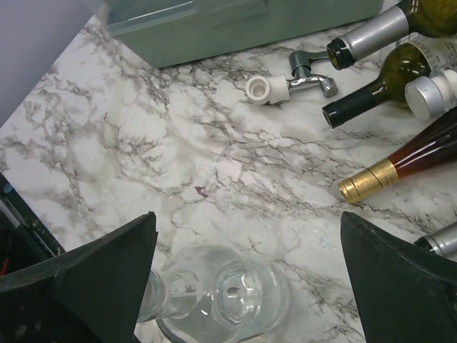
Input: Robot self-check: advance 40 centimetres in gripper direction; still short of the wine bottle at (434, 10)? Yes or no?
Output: no
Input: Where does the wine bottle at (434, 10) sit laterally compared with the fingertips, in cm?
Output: right 15.7 centimetres
